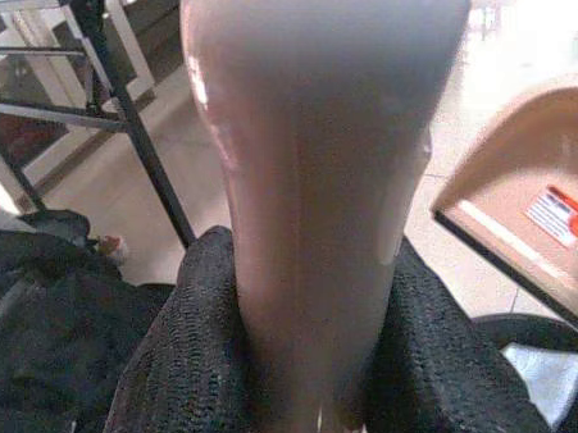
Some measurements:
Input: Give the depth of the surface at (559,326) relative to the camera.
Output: 571 millimeters
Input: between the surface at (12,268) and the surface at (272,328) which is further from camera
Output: the surface at (12,268)
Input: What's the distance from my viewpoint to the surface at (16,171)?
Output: 1277 millimeters
